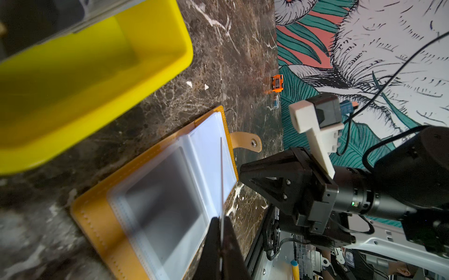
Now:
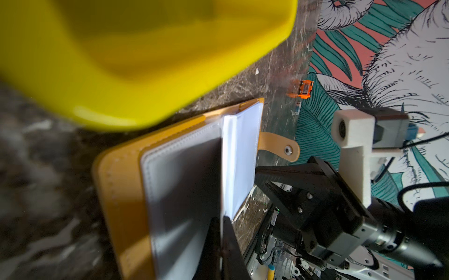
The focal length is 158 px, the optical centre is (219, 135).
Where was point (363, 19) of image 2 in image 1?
[316, 7]
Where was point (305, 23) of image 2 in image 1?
[257, 27]
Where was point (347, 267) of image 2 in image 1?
[354, 241]
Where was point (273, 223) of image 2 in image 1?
[277, 218]
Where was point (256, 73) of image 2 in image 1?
[205, 88]
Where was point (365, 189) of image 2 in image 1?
[326, 162]
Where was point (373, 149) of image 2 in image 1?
[321, 128]
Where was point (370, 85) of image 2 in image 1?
[338, 63]
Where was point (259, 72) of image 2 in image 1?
[209, 86]
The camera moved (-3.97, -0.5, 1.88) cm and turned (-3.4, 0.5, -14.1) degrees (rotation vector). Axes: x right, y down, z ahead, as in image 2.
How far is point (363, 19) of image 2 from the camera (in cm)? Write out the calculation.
Match in image 1: (316, 7)
Lens distortion: small, but non-square pixels can throw off triangulation
Depth ≈ 50.4 cm
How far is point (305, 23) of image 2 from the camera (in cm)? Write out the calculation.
Match in image 1: (257, 27)
Lens distortion: small, but non-square pixels can throw off triangulation
Depth ≈ 32.4 cm
